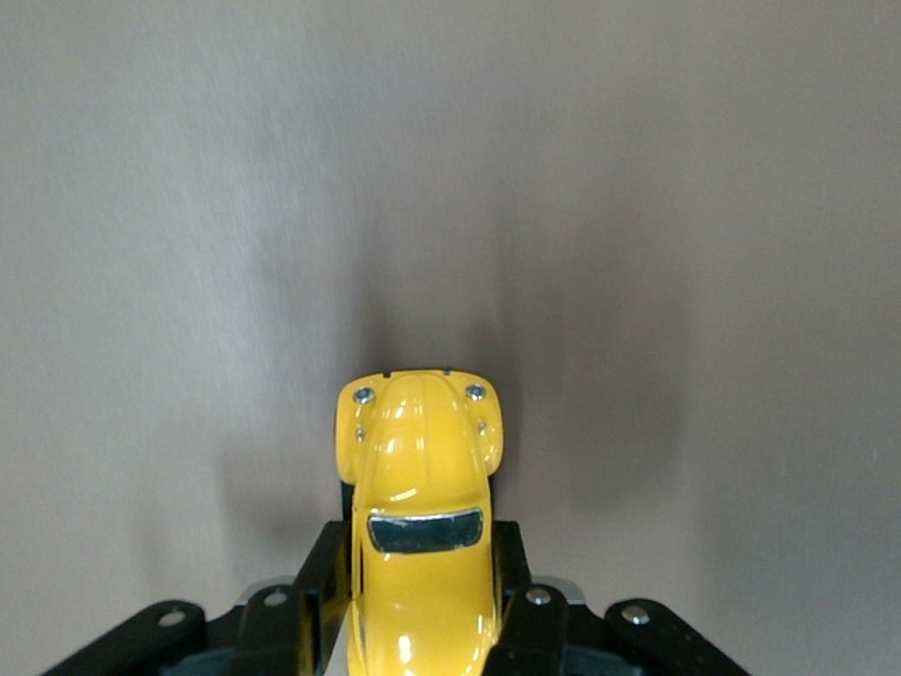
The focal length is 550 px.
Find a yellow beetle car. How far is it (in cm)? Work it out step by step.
Pixel: (417, 433)
Endpoints: (352, 523), (490, 523)
Span in pixels = 490 - 352 = 138 px
Actual span: about 3.6 cm
Distance = focal length * actual span / span in pixels = 550 * 3.6 / 138 = 14.3 cm
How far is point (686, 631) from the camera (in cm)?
10.2
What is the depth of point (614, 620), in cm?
10.7
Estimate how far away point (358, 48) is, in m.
0.151
